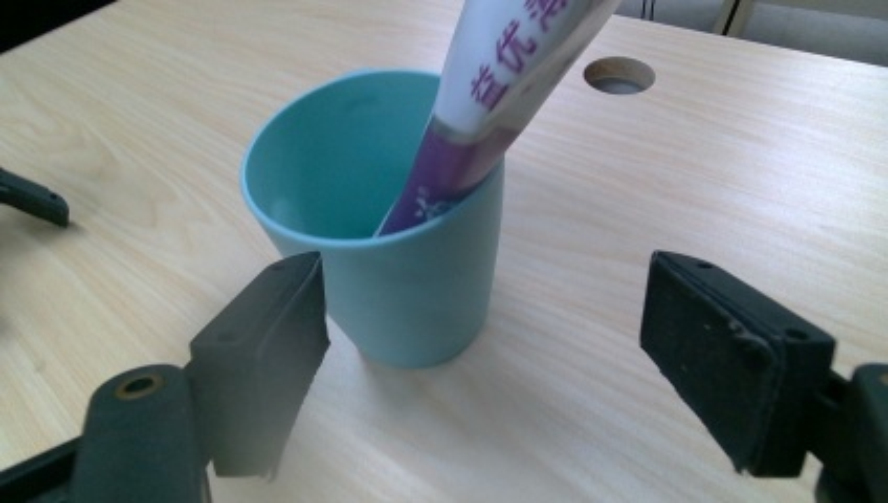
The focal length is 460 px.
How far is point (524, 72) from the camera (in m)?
0.086
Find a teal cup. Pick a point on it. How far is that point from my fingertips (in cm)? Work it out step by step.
Where the fingertips would meet: pixel (479, 277), depth ≈ 11.2 cm
Teal cup: pixel (327, 162), depth ≈ 18.8 cm
Ahead = object depth - fingertip depth = 18.8 - 11.2 = 7.6 cm
Right of the fingertips ≈ -5.7 cm
Down from the fingertips ≈ -4.3 cm
Total distance = √(ahead² + right² + down²) = √(7.6² + (-5.7)² + (-4.3)²) = 10.4 cm
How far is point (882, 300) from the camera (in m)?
0.204
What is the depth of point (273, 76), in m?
0.382
